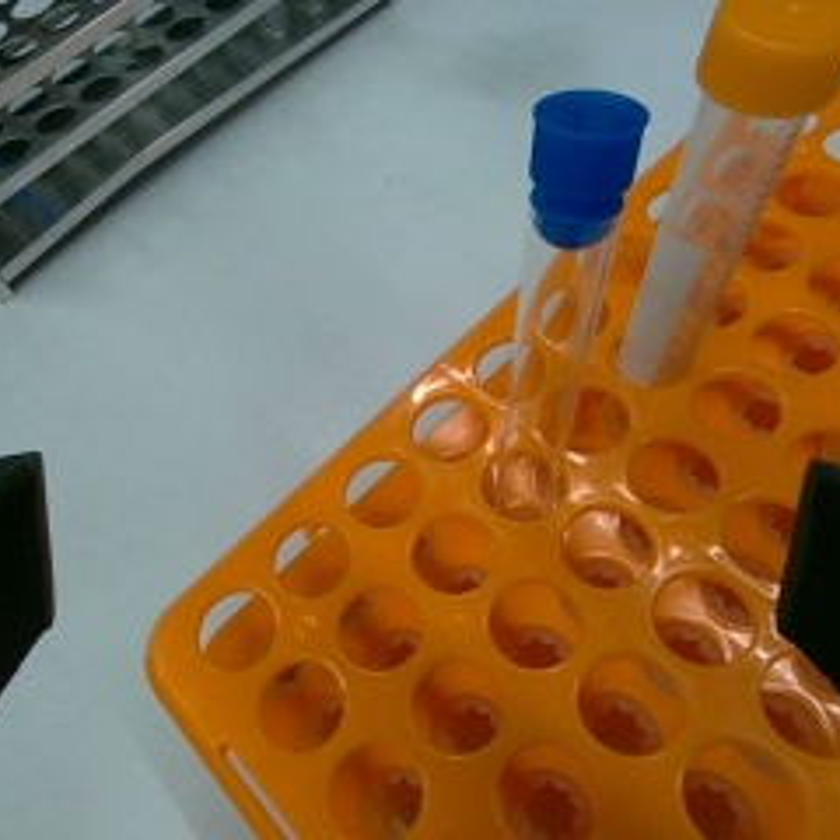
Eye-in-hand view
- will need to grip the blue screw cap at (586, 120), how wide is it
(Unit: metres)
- From the image, the width of the blue screw cap at (586, 120) is estimated at 0.014 metres.
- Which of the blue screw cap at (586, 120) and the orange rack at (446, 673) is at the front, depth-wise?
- Looking at the blue screw cap at (586, 120) and the orange rack at (446, 673), the camera sits closer to the blue screw cap.
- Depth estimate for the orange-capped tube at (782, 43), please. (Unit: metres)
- From the viewpoint of this photo, the orange-capped tube at (782, 43) is 0.106 metres away.
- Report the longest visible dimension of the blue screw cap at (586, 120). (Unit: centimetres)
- At its longest, the blue screw cap at (586, 120) measures roughly 2.3 centimetres.
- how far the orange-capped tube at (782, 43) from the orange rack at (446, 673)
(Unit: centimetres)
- In the real scene, the orange-capped tube at (782, 43) and the orange rack at (446, 673) are separated by 12.0 centimetres, point to point.
